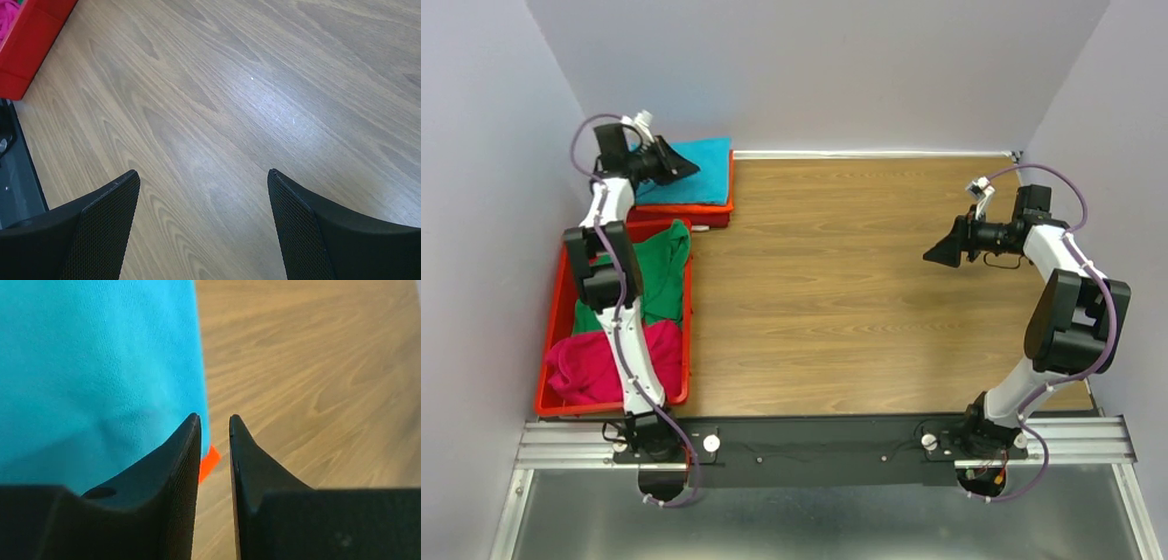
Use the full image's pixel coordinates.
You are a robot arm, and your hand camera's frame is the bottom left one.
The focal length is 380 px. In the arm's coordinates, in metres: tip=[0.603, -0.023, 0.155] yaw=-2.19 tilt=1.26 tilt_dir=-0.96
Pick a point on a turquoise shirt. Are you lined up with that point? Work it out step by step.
Turquoise shirt: at (45, 293)
Where the gripper would land if it went straight down: (143, 429)
Offset right in the image ≈ -0.054 m
Offset up in the image ≈ 0.053 m
Image right, in the arm's axes = (cos(yaw), sin(yaw)) = (cos(-2.19), sin(-2.19)) = (-0.580, -0.814)
Image up, in the arm's axes = (-sin(yaw), cos(yaw)) = (0.814, -0.580)
Move = offset right · image right + offset up · image up = -0.054 · (-0.580, -0.814) + 0.053 · (0.814, -0.580) = (0.074, 0.013) m
Target = tip + move = (0.603, -0.023) + (0.074, 0.013) = (0.677, -0.010) m
Distance to move = √(0.074² + 0.013²) = 0.075 m
Lined up (within 0.02 m)? 0.075 ≥ 0.02, so no
